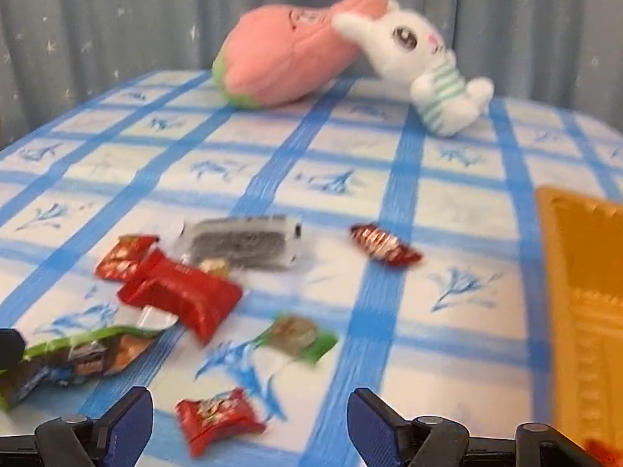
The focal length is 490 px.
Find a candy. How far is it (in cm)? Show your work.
Position in the image: (220, 417)
Edge pixels: (182, 432), (252, 405)
Apparent span = sqrt((252 - 182)^2 + (432 - 405)^2) = 75 px
True span: about 3.6 cm
Depth = focal length * true span / apparent span = 490 * 3.6 / 75 = 23.5 cm
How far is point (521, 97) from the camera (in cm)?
61.9
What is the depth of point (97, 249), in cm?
36.1
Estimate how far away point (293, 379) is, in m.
0.25
